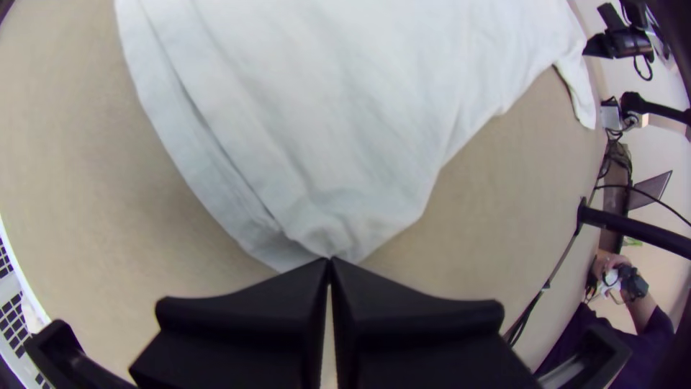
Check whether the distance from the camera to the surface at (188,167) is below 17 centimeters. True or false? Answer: true
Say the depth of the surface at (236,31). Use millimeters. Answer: 100 millimeters
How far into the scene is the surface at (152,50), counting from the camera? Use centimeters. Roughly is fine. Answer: 9 centimeters
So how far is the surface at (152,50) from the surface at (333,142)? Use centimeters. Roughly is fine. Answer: 11 centimeters
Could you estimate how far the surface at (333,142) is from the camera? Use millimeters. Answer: 121 millimeters
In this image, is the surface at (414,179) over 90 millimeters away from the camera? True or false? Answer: true
